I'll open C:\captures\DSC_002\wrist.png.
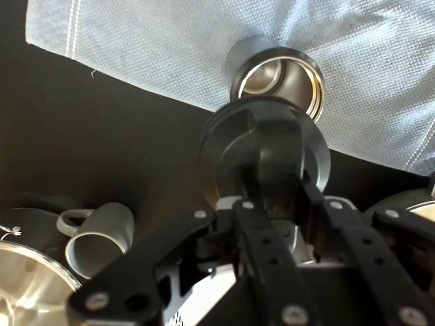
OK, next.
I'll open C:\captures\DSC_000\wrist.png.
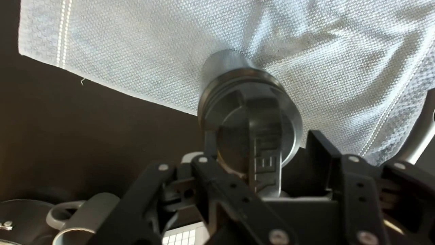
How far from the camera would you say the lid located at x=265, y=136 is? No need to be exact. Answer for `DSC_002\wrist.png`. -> Roughly 153mm.
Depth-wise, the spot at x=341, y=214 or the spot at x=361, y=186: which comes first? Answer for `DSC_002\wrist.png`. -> The spot at x=341, y=214.
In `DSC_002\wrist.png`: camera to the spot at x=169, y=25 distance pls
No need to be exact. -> Roughly 457mm.
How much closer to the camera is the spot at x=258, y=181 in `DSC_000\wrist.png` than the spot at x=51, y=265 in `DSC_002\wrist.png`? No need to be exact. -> 317mm.
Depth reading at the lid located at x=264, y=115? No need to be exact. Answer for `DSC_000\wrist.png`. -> Roughly 157mm.
